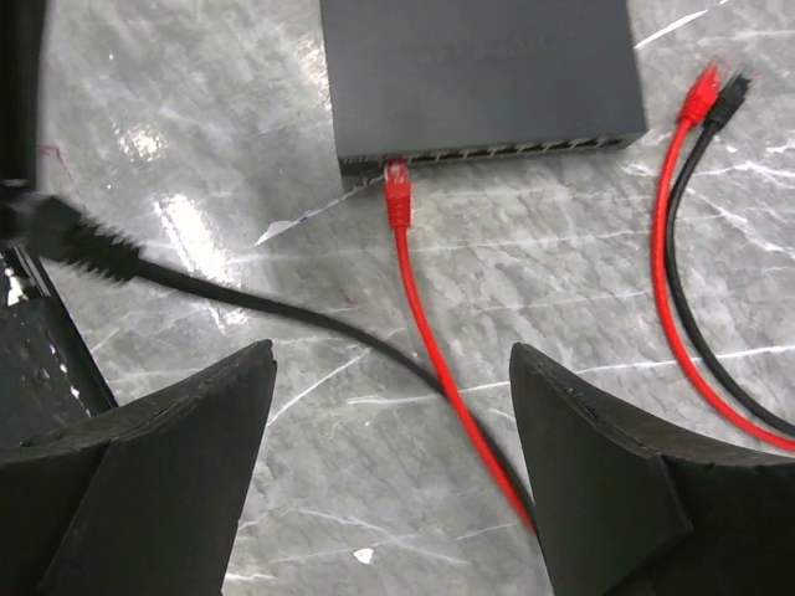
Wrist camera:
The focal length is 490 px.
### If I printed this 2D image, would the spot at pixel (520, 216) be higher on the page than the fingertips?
Yep

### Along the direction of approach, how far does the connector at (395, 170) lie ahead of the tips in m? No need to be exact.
About 0.13 m

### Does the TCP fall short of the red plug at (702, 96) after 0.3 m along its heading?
Nope

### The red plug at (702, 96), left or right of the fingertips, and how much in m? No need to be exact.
0.17 m to the right

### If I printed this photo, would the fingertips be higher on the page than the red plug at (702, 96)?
Nope

